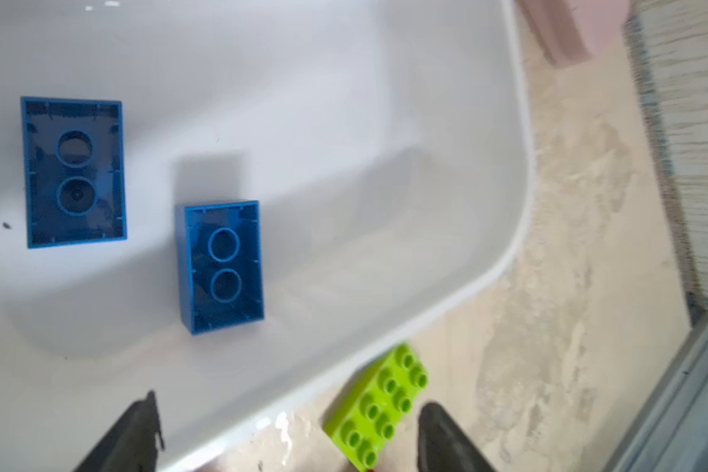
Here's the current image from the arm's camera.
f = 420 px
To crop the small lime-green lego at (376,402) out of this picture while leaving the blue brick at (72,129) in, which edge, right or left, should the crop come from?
Right

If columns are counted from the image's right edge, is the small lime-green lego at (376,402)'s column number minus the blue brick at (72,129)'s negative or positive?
Negative

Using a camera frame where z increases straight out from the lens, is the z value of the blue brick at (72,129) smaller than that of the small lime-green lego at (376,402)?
Yes

